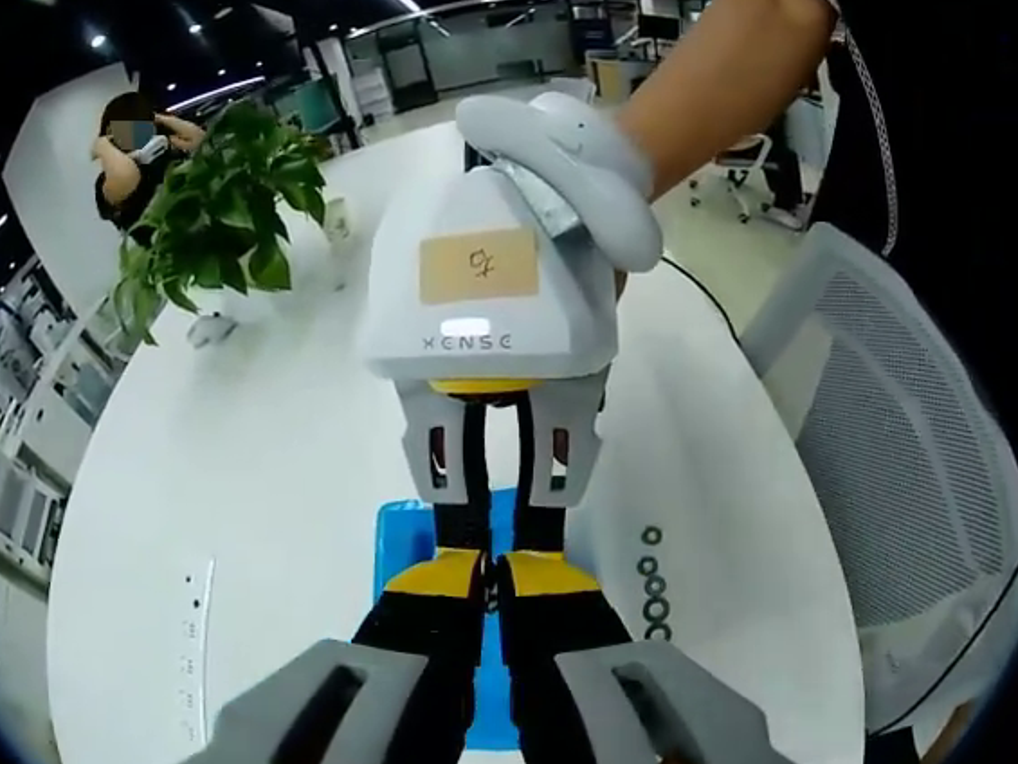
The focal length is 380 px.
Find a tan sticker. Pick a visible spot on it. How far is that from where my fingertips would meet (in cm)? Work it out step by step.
Where the fingertips would meet: at (498, 558), depth ~ 11.6 cm
Tan sticker: at (487, 263), depth ~ 7.5 cm
Forward = object depth - fingertip depth = 7.5 - 11.6 = -4.1 cm
Right of the fingertips ~ -0.4 cm
Down from the fingertips ~ -8.2 cm
Total distance = sqrt(forward**2 + right**2 + down**2) = sqrt((-4.1)**2 + (-0.4)**2 + (-8.2)**2) = 9.2 cm
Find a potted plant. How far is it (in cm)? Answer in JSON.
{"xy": [215, 222], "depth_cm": 34.2}
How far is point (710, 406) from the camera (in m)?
0.301
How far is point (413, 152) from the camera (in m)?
1.041
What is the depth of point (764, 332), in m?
0.304
